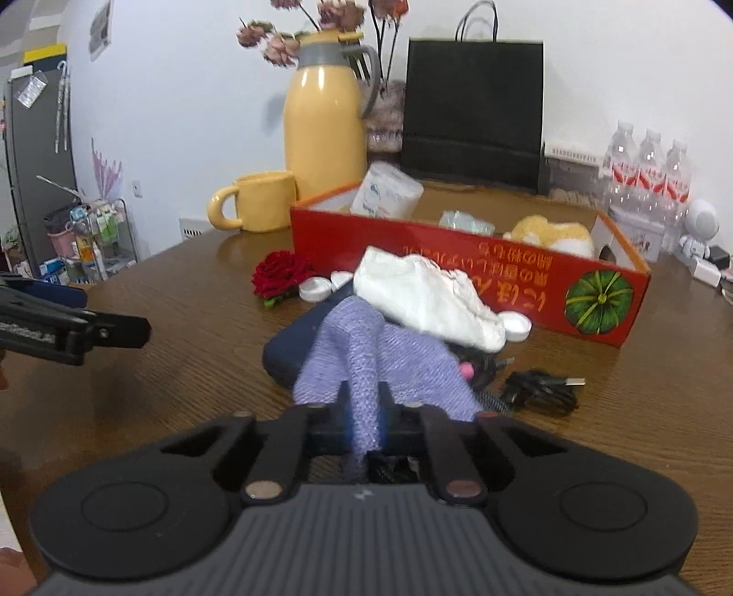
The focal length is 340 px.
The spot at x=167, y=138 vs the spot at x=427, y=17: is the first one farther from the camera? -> yep
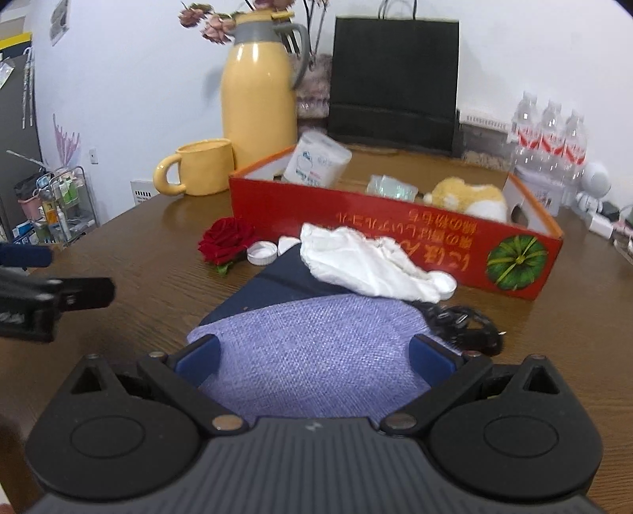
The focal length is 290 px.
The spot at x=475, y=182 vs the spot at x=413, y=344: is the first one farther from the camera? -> yep
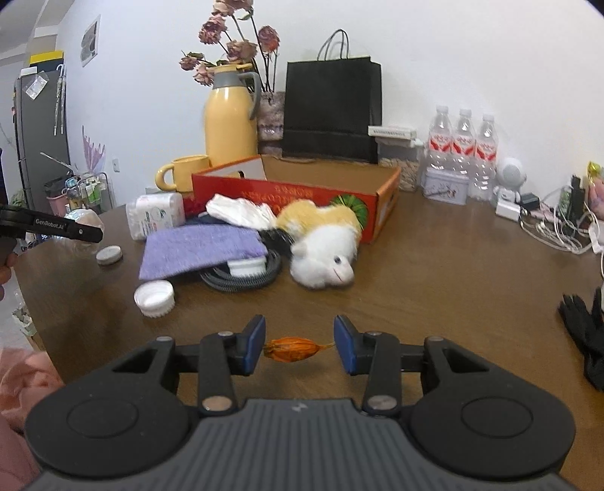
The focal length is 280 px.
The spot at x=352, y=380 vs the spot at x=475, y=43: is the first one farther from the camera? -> nope
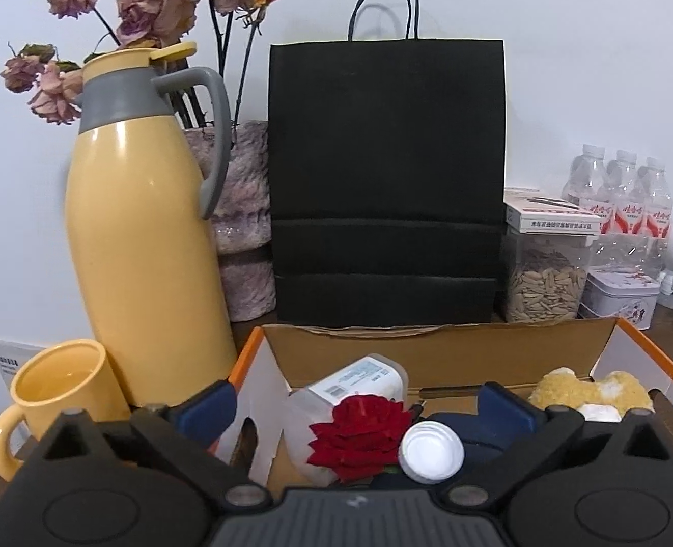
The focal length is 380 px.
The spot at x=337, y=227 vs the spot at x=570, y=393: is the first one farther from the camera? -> yep
